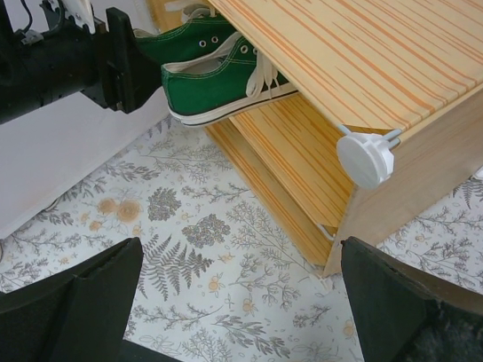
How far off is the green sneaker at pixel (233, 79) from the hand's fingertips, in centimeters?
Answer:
about 31.3 centimeters
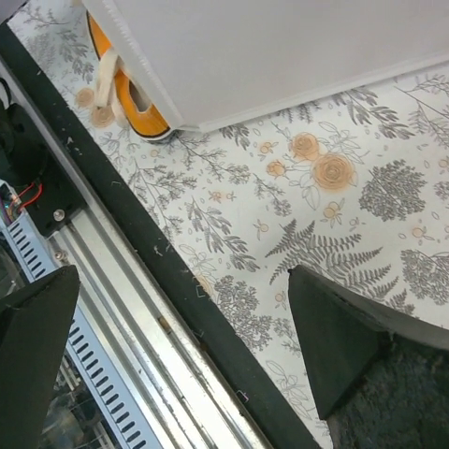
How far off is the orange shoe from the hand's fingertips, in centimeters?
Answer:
about 31.9 centimeters
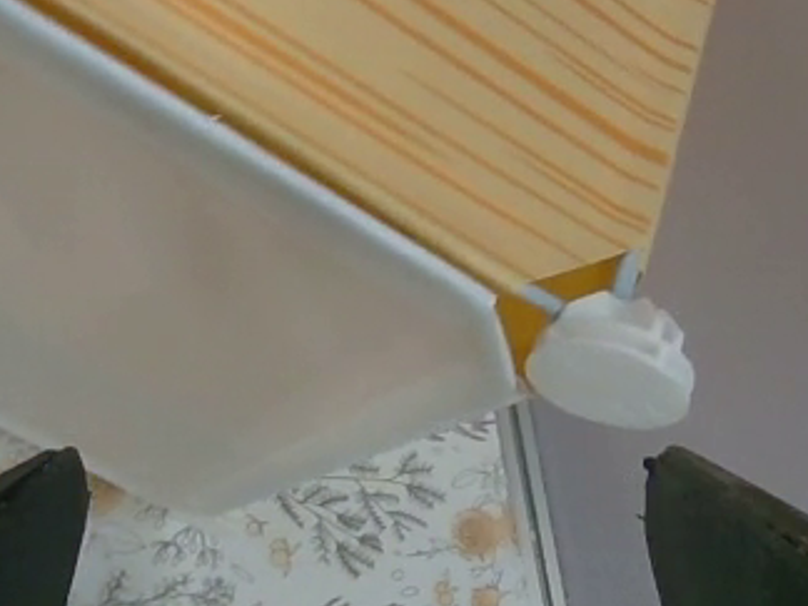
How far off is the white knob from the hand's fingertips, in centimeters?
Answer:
about 8.0 centimeters
